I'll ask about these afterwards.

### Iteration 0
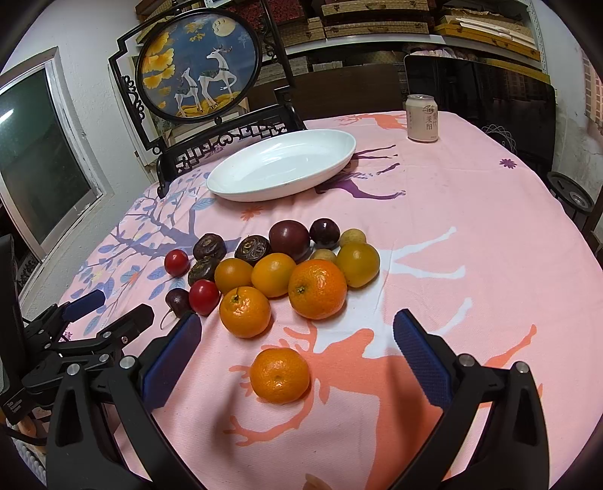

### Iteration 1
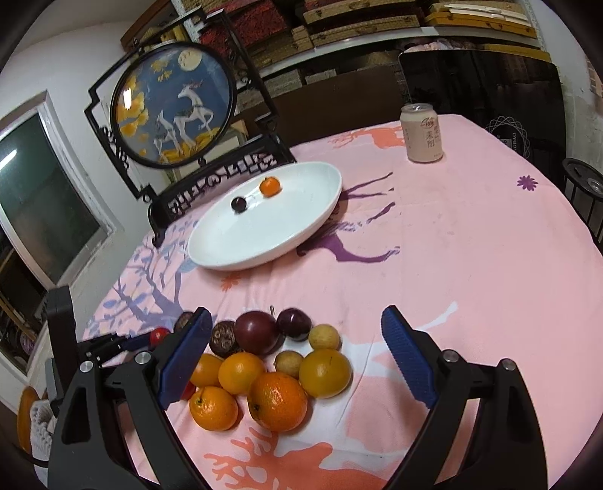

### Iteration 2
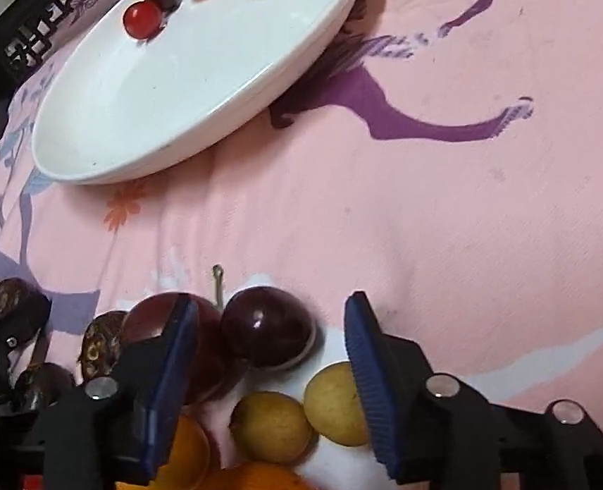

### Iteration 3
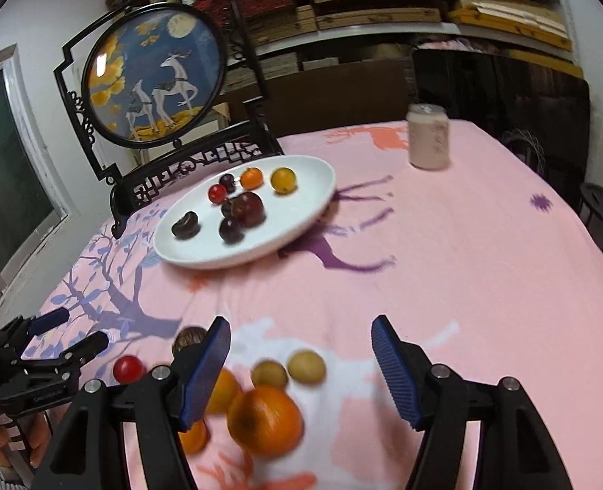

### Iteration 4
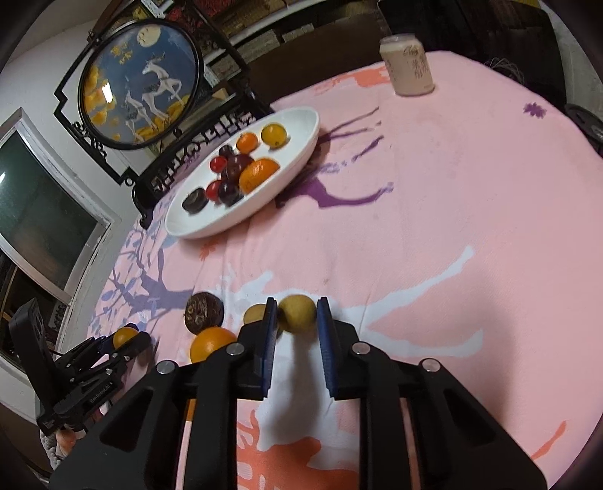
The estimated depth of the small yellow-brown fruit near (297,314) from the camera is 0.121 m.
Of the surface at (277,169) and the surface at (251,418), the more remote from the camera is the surface at (277,169).
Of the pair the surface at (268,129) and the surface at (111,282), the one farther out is the surface at (111,282).
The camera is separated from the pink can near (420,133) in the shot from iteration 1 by 0.285 m.
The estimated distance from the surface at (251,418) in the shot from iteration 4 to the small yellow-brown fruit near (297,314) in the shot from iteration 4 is 0.081 m.
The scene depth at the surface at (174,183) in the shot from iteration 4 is 0.489 m.
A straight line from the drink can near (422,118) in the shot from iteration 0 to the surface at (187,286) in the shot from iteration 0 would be 0.458 m long.
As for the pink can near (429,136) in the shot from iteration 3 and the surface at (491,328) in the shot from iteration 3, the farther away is the pink can near (429,136) in the shot from iteration 3.
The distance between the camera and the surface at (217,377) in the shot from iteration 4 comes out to 0.061 m.
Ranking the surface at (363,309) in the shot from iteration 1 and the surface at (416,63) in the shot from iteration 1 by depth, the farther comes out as the surface at (416,63) in the shot from iteration 1.
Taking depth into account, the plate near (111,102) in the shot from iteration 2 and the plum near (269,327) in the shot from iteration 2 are 0.233 m apart.
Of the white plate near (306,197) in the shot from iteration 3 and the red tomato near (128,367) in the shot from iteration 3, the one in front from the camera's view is the red tomato.
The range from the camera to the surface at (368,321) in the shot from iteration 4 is 0.125 m.
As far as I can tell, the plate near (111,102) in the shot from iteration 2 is 0.277 m from the camera.
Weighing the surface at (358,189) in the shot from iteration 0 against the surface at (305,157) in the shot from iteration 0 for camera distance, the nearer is the surface at (358,189) in the shot from iteration 0.
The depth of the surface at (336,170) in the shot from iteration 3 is 0.392 m.
